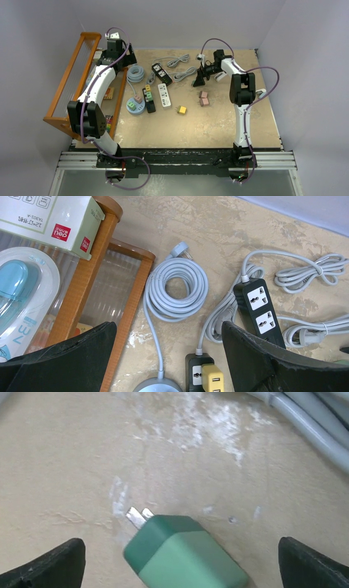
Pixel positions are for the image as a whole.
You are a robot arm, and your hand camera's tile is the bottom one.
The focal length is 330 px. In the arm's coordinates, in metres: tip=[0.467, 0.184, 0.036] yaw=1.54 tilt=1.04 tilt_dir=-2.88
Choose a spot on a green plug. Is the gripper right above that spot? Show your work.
Green plug: at (185, 569)
Where the gripper would land: (181, 543)
Gap right in the image ≈ 0.010 m
Gap up in the image ≈ -0.010 m
Image right, in the arm's axes = (cos(yaw), sin(yaw)) = (cos(1.54), sin(1.54)) = (0.031, 1.000)
Image up, in the arm's axes = (-sin(yaw), cos(yaw)) = (-1.000, 0.031)
Move = gap right × image right + gap up × image up = 0.010 × (0.031, 1.000) + (-0.010) × (-1.000, 0.031) = (0.010, 0.010) m
New position = tip + move = (0.467, 0.184) + (0.010, 0.010) = (0.477, 0.194) m
Length of the move = √(0.010² + 0.010²) = 0.014 m
Lined up (within 0.02 m)? 0.014 < 0.02, so yes
